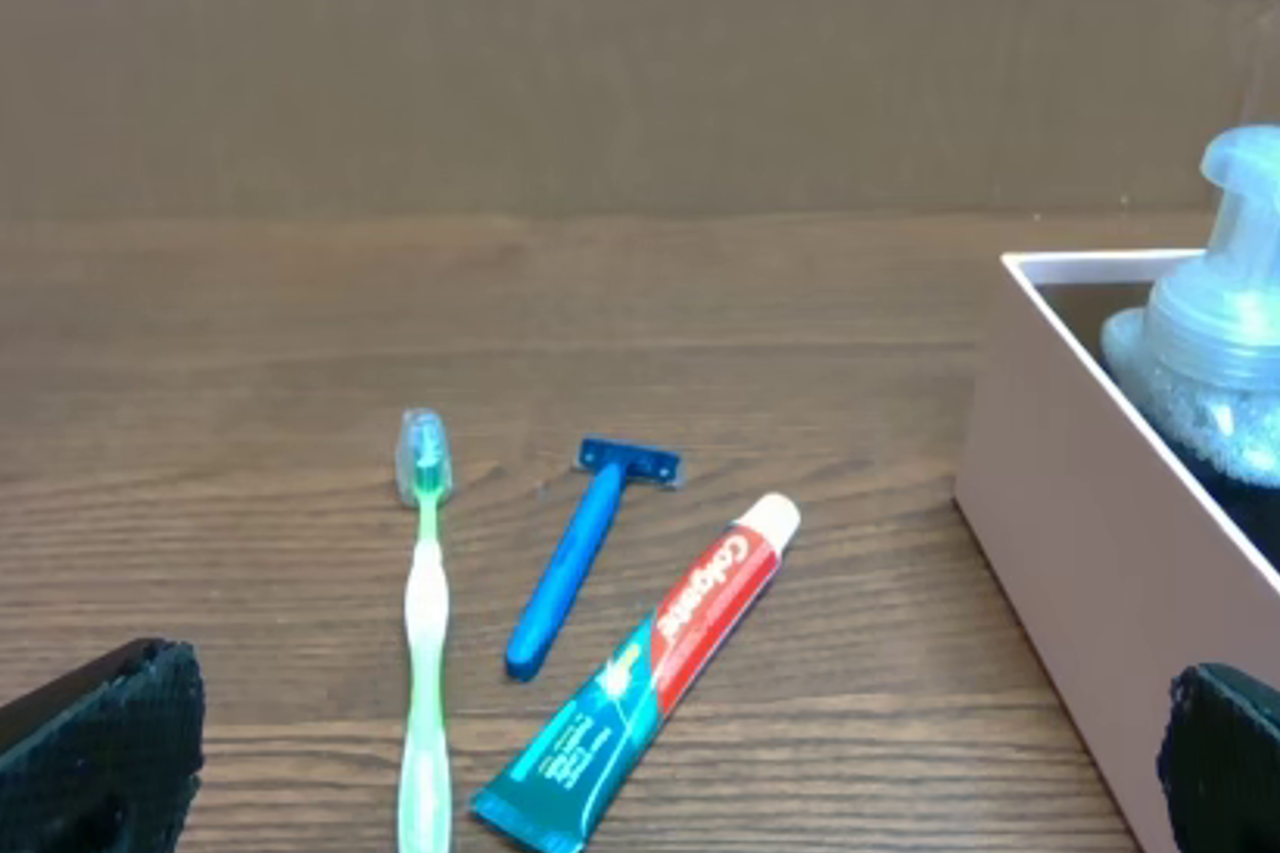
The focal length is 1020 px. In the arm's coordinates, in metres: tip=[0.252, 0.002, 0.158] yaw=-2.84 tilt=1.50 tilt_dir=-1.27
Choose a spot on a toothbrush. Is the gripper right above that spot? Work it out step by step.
Toothbrush: at (421, 434)
Where the gripper would land: below the picture
Error right in the picture ≈ -0.091 m
Error up in the picture ≈ 0.245 m
Picture right, in the arm's axes = (cos(yaw), sin(yaw)) = (cos(-2.84), sin(-2.84)) = (-0.955, -0.297)
Picture up, in the arm's axes = (-sin(yaw), cos(yaw)) = (0.297, -0.955)
Move = error right × picture right + error up × picture up = -0.091 × (-0.955, -0.297) + 0.245 × (0.297, -0.955) = (0.160, -0.207) m
Target = tip + move = (0.252, 0.002) + (0.160, -0.207) = (0.412, -0.205) m
Distance to move = √(0.160² + (-0.207)²) = 0.262 m
Lined up (within 0.02 m)? 0.262 ≥ 0.02, so no
